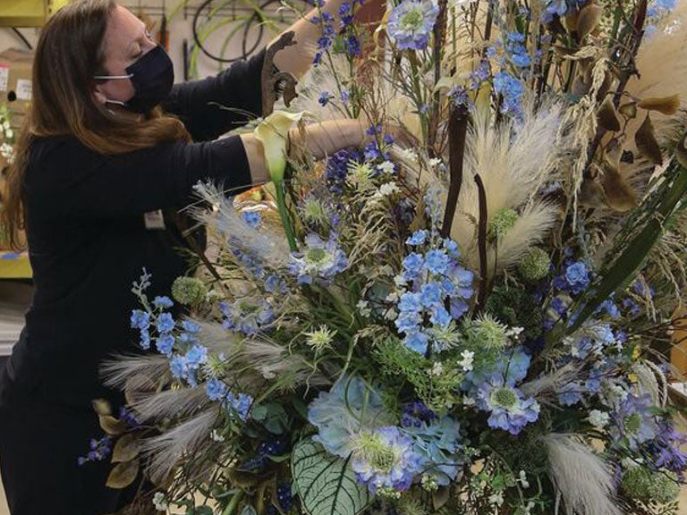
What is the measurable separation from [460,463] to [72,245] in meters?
1.01

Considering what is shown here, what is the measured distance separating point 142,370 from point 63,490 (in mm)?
742

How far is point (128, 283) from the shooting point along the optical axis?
165 centimetres

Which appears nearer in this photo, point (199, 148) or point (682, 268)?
point (682, 268)

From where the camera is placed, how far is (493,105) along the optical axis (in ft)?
2.83

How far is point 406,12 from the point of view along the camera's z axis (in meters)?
0.82

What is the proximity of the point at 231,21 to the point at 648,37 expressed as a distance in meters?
5.31

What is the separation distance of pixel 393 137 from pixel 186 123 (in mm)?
1151

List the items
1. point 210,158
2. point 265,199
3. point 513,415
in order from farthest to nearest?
point 210,158 → point 265,199 → point 513,415

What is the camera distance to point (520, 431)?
850 mm

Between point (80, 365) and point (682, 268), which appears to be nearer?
point (682, 268)

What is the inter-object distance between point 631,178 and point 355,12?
31 cm

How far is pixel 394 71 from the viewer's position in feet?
3.02

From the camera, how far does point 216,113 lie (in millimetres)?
2013

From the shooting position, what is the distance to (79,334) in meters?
1.65

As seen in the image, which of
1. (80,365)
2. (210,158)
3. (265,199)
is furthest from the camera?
(80,365)

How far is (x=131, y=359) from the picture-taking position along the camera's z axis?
3.52 ft

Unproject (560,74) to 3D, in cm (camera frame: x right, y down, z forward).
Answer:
(20, -17, 88)

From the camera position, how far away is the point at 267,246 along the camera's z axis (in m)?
0.91

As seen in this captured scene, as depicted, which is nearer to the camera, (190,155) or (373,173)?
(373,173)

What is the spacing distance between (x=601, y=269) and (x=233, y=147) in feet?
2.26

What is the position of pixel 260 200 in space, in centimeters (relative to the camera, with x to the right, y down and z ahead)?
(-9, -6, 110)

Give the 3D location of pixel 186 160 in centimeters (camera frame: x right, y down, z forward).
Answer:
(-23, -14, 145)
